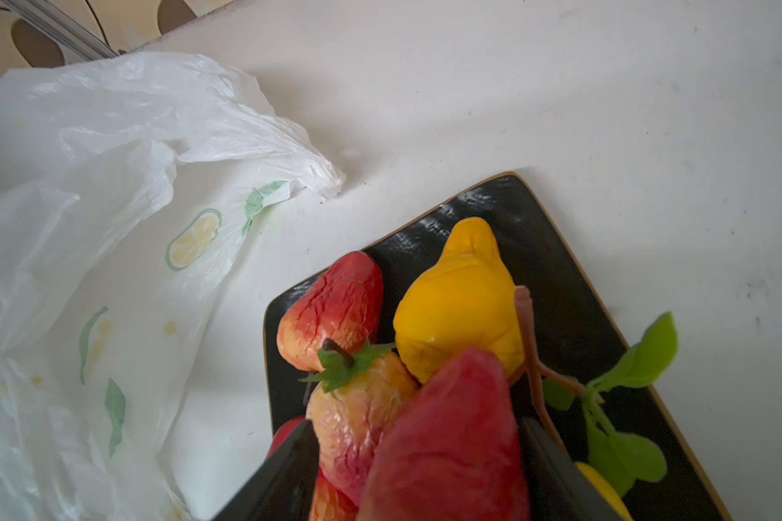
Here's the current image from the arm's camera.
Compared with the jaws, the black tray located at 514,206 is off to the right.
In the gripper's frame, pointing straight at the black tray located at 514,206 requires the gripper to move up.
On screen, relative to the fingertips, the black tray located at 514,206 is higher.
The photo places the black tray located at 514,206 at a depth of 18.2 centimetres.
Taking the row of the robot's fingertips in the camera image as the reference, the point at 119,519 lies below it.
